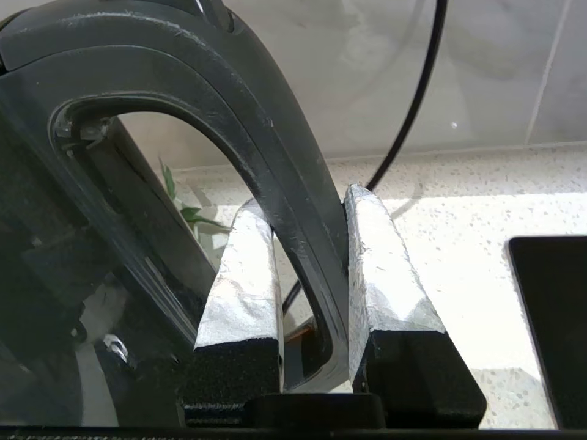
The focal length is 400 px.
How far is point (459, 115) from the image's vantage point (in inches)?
14.20

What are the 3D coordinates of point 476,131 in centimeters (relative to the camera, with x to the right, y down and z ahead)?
(16.5, -8.0, 37.1)

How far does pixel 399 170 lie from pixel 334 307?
30.0cm

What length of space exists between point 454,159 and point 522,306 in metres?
0.149

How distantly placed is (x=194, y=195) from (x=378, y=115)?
0.762 ft

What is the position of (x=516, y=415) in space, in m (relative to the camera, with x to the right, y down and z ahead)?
(0.143, 0.126, 0.261)

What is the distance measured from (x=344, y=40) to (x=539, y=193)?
227mm

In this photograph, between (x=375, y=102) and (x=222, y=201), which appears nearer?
(x=375, y=102)

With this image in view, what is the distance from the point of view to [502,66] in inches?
12.86

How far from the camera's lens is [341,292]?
0.126 meters

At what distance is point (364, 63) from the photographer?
1.059 feet

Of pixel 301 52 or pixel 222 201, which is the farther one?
pixel 222 201

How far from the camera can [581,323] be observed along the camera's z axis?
0.289 m

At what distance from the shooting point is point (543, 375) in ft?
0.895

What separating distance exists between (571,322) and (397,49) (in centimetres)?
23.6

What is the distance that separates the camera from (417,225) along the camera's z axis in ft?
1.248

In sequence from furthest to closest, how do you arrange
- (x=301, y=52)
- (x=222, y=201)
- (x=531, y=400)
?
(x=222, y=201), (x=301, y=52), (x=531, y=400)

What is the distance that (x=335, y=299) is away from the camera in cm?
12.7

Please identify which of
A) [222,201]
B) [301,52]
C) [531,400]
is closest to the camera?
[531,400]

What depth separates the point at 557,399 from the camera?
259 mm

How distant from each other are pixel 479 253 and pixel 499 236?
26 mm

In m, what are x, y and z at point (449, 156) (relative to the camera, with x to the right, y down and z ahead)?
(0.148, -0.061, 0.390)

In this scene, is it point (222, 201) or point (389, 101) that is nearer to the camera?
point (389, 101)
